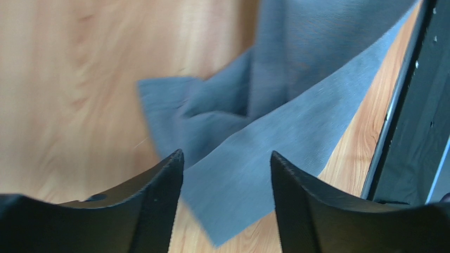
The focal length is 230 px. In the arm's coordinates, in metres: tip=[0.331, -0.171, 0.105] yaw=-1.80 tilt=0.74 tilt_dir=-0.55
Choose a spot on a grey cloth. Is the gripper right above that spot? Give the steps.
Grey cloth: pixel (277, 104)
Where the gripper would land: (203, 132)
Error right in the image ≈ 0.072 m
Error up in the image ≈ 0.028 m
Image right, in the arm's axes = (cos(yaw), sin(yaw)) = (cos(-1.80), sin(-1.80)) = (-0.227, -0.974)
Image up, in the arm's axes = (-sin(yaw), cos(yaw)) = (0.974, -0.227)
Move = error right × image right + error up × image up = 0.072 × (-0.227, -0.974) + 0.028 × (0.974, -0.227) = (0.011, -0.076) m
Goal = tip + move = (0.331, -0.171) + (0.011, -0.076) = (0.342, -0.247) m
Length of the move = √(0.011² + (-0.076)²) = 0.077 m
Lined up (within 0.02 m)? 0.077 ≥ 0.02, so no
